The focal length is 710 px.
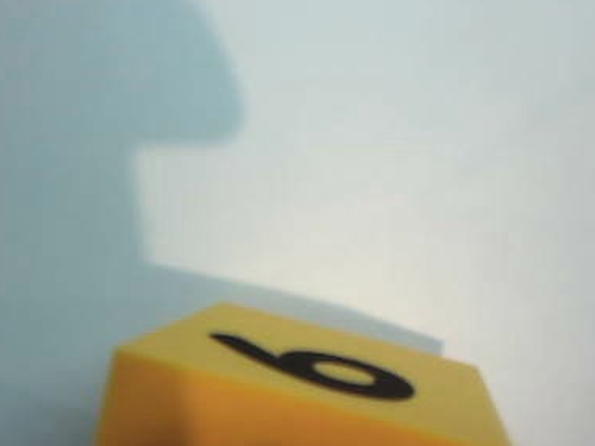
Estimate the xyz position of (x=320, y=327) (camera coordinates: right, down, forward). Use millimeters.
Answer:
(4, 19, 132)

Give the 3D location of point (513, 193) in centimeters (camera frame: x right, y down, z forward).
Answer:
(4.4, -0.6, 14.5)

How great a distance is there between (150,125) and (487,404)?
0.268ft

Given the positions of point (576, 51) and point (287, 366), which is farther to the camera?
point (576, 51)

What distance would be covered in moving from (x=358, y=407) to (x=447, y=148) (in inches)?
2.88

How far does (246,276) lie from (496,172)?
2.17 inches

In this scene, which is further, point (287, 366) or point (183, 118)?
point (183, 118)

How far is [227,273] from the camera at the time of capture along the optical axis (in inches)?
5.60

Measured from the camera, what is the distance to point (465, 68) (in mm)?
144

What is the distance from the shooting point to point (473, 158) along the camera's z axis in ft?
0.474

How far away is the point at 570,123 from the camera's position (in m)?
0.145

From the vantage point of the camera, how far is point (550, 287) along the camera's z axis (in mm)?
145

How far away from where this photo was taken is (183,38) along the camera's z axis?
0.465ft

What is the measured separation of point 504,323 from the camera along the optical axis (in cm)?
14.5

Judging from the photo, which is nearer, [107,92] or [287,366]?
[287,366]

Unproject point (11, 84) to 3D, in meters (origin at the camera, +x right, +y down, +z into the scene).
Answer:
(-0.053, -0.026, 0.141)

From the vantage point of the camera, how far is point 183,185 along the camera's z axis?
0.142m

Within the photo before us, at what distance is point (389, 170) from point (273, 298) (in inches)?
1.37

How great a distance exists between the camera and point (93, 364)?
14.1cm
